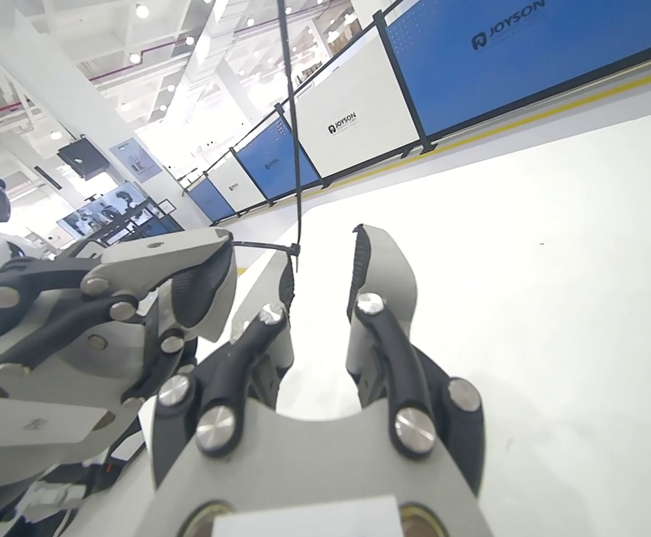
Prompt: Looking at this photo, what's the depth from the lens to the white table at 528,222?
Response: Maybe 269 millimetres.

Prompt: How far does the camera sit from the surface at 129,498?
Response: Around 1263 millimetres.

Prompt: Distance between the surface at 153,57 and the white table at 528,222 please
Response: About 7751 millimetres apart.

